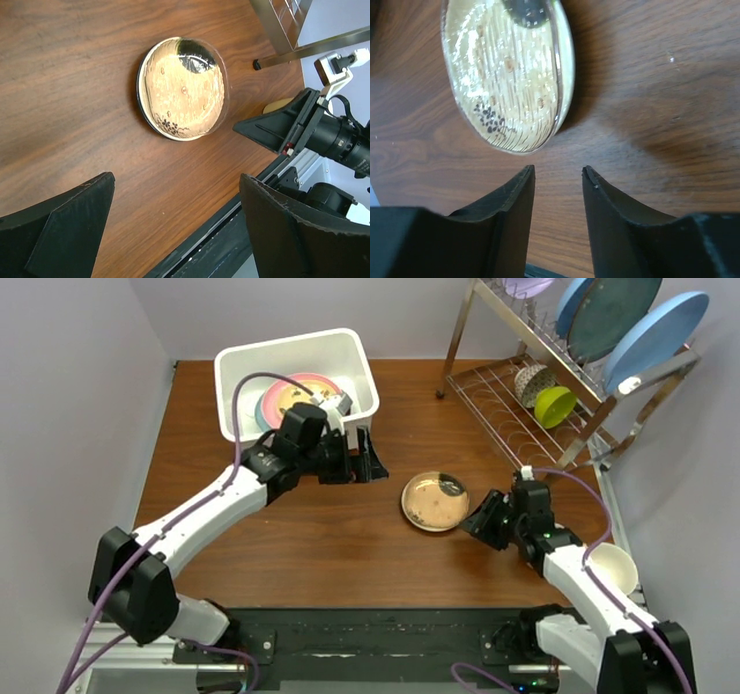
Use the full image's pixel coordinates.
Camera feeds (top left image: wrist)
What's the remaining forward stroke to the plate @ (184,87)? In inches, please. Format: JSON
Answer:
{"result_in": 8.5}
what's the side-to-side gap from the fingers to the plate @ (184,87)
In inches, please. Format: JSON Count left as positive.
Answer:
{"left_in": -0.1}
